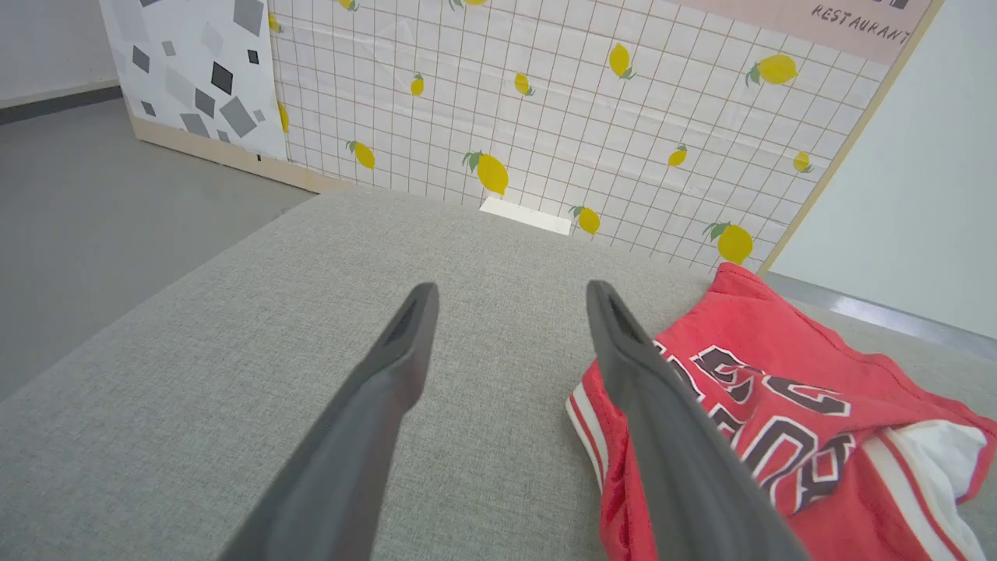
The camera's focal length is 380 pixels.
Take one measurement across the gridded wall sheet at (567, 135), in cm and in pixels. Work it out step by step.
Real span ≈ 125.0 cm
Edge pixels: (288, 135), (847, 135)
Span in the image = 847 - 288 = 559 px
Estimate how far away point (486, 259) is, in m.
0.347
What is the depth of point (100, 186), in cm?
93.3
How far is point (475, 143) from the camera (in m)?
0.881
